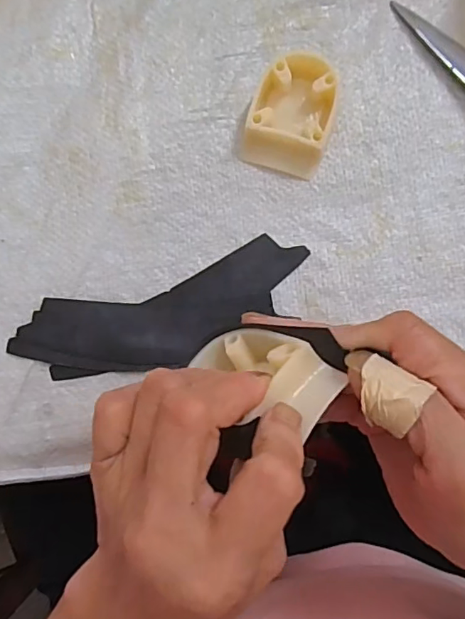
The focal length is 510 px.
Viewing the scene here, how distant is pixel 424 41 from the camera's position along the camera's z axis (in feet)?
0.984

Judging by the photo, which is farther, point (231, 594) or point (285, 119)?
point (285, 119)

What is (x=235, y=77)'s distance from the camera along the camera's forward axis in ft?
0.983

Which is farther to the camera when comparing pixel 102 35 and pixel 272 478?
pixel 102 35

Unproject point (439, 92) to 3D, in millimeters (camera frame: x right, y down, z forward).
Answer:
(116, -123, 297)

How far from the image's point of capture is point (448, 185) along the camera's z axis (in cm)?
29.5

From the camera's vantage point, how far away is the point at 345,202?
29.5cm

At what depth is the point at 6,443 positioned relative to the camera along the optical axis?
0.942ft

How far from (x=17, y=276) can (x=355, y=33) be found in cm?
24.3

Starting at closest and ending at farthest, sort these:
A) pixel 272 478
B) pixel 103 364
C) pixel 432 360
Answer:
pixel 272 478
pixel 432 360
pixel 103 364

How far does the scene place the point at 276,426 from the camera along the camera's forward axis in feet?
0.579

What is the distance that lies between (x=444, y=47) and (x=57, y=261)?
25.3 cm

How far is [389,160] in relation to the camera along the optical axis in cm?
29.6

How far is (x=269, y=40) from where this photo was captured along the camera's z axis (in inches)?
11.91

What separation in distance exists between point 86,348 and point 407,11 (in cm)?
26.8

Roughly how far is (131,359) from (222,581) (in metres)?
0.154

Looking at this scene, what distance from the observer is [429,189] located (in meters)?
0.295

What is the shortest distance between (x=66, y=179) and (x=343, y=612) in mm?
281

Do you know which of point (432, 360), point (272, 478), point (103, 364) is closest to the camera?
point (272, 478)

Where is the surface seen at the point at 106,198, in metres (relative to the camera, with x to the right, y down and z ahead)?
(-0.074, -0.064, 0.294)

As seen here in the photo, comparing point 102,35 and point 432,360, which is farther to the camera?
point 102,35

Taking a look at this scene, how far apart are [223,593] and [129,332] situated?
16.2cm

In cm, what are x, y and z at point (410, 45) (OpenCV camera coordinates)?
(10.2, -15.2, 30.1)
